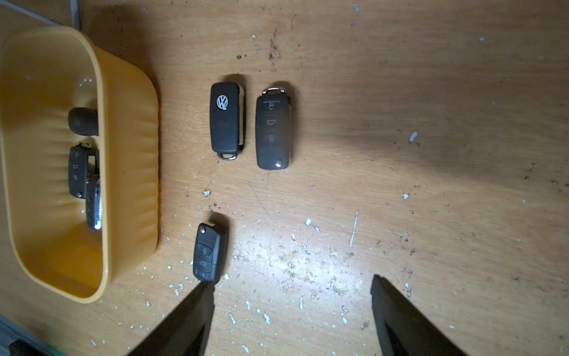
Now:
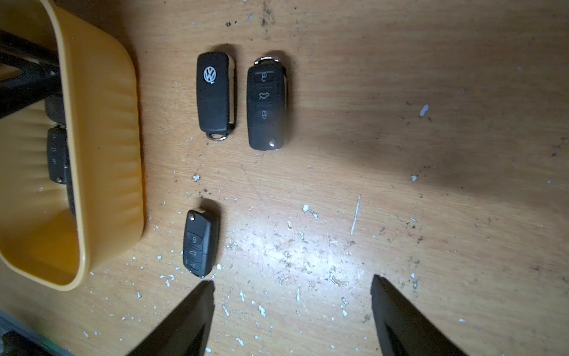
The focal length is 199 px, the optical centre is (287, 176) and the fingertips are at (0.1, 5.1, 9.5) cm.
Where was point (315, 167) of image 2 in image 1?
[317, 185]
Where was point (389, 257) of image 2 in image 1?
[385, 268]
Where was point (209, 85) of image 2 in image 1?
[222, 111]
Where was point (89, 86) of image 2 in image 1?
[119, 116]
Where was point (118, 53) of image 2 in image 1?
[147, 87]
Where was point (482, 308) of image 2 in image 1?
[470, 315]
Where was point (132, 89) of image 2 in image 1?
[154, 117]
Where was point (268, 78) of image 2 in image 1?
[274, 107]
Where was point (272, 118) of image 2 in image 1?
[278, 142]
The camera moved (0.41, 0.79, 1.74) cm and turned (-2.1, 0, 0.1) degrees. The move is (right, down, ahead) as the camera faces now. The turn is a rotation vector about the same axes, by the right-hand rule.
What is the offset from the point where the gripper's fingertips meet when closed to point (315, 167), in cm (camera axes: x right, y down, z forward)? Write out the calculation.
In image 1: (317, 185)
Lens distortion: small, but non-square pixels can throw off triangulation
Estimated depth ≈ 16.7 cm
Right of the camera = (x - centre x) × depth / focal length = (315 - 287) × 16.7 / 199 = 2.3 cm
Down from the camera = (y - centre y) × depth / focal length = (167 - 176) × 16.7 / 199 = -0.8 cm
From the fingertips = (right, down, depth) - fingertips = (2.3, -0.8, 16.7) - (0.1, 5.1, 9.5) = (2.2, -5.9, 7.2) cm
Would closing now pinch that exact spot? no
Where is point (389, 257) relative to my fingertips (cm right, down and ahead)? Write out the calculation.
In image 1: (385, 268)
Lens distortion: small
With the camera's turn undone = (385, 268) rotated by (2.1, 0, -0.1) degrees = (384, 259)
Shift in x = 384 - 389 = -5 px, too small to triangulate
Estimated depth ≈ 15.9 cm
Right of the camera ≈ 8.1 cm
Down from the camera ≈ 6.1 cm
From the fingertips = (right, down, depth) - fingertips = (8.1, 6.1, 15.9) - (0.1, 5.1, 9.5) = (8.0, 1.0, 6.4) cm
Would closing now pinch that exact spot? no
